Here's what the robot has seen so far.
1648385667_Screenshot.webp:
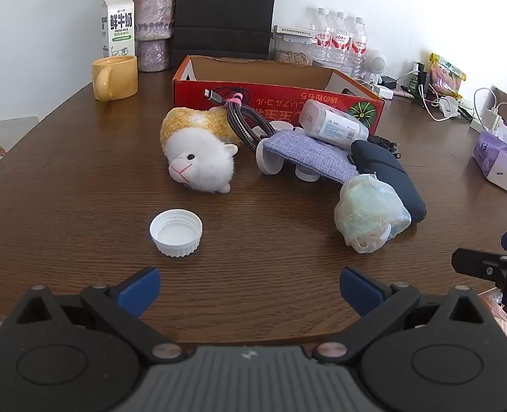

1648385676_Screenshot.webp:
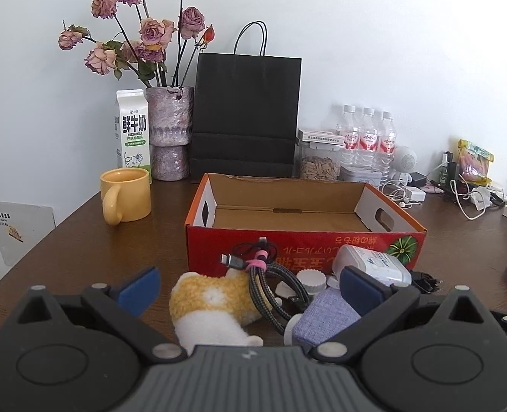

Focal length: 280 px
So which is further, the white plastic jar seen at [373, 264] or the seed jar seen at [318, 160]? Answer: The seed jar
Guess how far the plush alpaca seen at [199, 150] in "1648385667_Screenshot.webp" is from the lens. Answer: ~251 millimeters
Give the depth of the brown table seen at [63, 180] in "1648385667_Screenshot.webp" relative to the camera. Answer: ~267 millimeters
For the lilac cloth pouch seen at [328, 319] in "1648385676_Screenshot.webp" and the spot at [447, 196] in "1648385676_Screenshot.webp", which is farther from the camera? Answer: The spot at [447, 196] in "1648385676_Screenshot.webp"
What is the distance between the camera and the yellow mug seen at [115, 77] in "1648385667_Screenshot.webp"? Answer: ~444 millimeters
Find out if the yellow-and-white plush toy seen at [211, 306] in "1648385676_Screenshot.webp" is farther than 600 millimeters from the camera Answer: Nope
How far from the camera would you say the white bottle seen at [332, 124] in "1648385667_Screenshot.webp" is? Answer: ~344 millimeters
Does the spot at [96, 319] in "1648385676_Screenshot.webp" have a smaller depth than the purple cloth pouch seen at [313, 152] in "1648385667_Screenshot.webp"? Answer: Yep
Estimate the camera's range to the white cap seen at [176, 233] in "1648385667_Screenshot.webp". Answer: ~211 millimeters
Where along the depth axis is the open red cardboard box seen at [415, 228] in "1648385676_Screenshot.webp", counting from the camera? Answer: ~367 millimeters
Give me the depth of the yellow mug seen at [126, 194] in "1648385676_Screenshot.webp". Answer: ~448 millimeters
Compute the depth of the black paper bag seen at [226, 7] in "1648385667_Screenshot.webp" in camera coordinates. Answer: ~584 millimeters
